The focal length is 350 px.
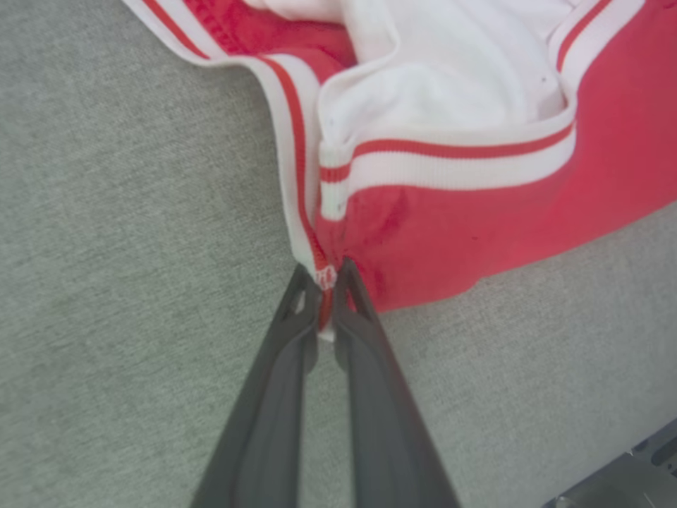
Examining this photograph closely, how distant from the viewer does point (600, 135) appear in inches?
5.09

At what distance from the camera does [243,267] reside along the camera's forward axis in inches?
4.67

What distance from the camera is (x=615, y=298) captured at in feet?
0.485

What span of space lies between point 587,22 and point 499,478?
0.190 metres

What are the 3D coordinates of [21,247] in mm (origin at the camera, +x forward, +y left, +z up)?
(108, 102, 2)

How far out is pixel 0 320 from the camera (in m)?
0.109

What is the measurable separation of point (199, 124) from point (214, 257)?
0.045 metres

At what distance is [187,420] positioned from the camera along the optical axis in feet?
0.396

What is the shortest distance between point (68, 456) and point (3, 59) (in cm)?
13.4

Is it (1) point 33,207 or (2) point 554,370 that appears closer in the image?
(1) point 33,207

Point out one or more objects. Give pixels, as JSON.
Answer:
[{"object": "garment", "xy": [523, 183]}]

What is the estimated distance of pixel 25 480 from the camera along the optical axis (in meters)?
0.114

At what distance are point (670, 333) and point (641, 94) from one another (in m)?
0.113

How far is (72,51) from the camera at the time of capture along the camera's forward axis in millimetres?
107

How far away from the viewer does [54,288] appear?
0.110 metres

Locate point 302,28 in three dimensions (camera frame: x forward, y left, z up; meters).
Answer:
(0.110, 0.012, 0.074)

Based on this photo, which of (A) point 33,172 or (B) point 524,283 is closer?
(A) point 33,172
